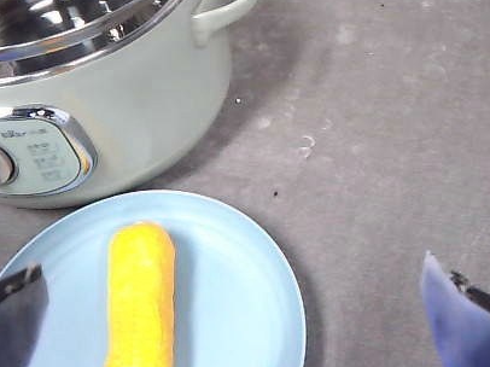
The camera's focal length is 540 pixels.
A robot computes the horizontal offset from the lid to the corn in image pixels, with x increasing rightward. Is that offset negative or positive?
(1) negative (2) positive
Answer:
2
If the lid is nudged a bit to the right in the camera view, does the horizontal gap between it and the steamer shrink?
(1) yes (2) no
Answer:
1
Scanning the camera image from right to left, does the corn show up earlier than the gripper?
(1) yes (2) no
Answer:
2
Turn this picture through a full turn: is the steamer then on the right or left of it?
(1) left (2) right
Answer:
1
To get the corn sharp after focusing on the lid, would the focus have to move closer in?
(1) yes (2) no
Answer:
1
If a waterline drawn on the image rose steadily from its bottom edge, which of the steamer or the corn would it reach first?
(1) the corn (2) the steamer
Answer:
1
